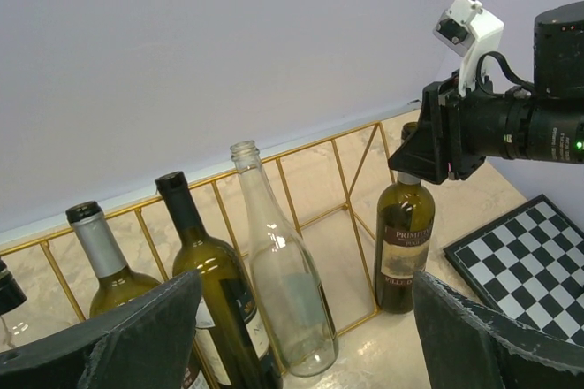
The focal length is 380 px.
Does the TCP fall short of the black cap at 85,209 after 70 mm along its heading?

yes

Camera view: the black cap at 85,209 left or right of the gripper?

left

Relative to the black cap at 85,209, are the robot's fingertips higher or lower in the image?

lower

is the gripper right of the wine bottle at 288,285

yes

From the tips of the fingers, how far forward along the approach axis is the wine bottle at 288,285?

0.158 m

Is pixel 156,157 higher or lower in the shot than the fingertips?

higher

